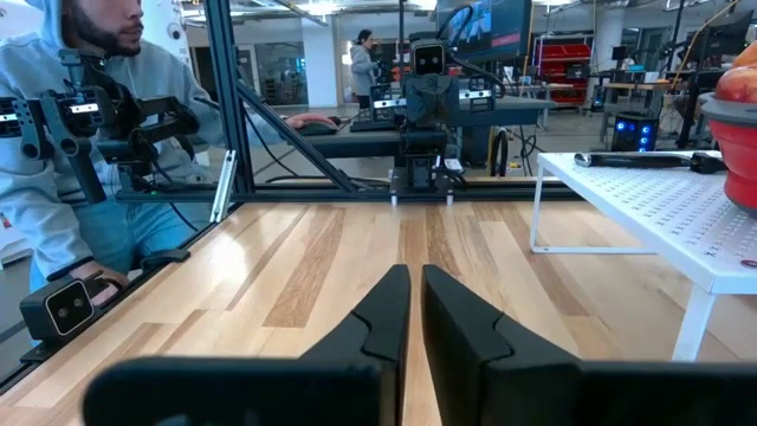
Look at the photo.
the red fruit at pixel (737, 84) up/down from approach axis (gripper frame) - 4.8 cm up
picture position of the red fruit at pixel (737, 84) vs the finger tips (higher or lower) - Higher
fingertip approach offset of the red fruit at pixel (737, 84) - 17.5 cm
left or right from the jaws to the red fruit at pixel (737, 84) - Right
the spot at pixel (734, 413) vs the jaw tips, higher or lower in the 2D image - Lower
